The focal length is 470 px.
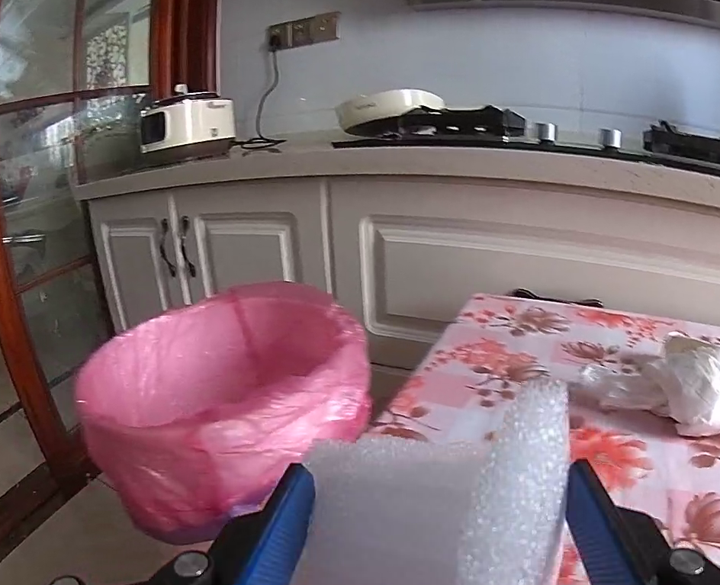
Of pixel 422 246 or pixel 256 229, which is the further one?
pixel 256 229

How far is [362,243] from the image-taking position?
29.44 inches

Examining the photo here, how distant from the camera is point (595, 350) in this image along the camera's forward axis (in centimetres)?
46.1

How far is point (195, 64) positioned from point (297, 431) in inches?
60.69

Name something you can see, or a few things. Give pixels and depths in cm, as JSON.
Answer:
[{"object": "pink-lined bin", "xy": [229, 387], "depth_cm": 48.1}, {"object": "white foam block", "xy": [435, 524], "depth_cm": 9.5}]

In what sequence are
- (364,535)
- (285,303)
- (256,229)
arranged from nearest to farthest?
(364,535) < (285,303) < (256,229)

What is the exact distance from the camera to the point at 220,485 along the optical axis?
10.59 inches

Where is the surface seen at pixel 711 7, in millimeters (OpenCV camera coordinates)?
(719, -679, 678)

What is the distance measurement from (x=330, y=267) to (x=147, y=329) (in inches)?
15.86

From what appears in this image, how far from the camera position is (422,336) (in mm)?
754

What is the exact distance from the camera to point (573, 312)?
565mm

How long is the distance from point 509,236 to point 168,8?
1.42 metres

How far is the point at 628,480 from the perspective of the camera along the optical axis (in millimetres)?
273

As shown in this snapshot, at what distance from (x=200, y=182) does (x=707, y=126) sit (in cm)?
112.4

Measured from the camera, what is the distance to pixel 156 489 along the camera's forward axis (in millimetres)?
275

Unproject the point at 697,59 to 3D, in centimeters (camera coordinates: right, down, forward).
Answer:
(75.7, -59.7, 80.8)

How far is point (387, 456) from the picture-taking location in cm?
12.0

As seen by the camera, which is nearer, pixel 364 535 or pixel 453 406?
pixel 364 535
